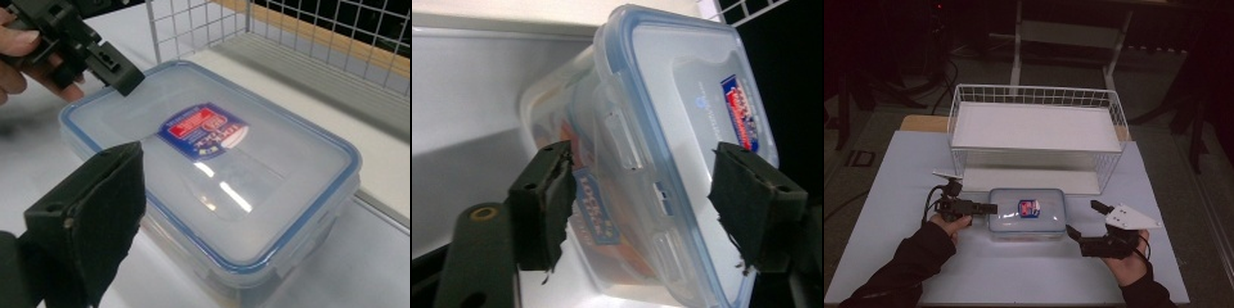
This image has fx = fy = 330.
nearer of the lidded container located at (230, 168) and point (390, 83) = The lidded container located at (230, 168).
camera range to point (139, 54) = 18 in.
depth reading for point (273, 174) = 8 in.
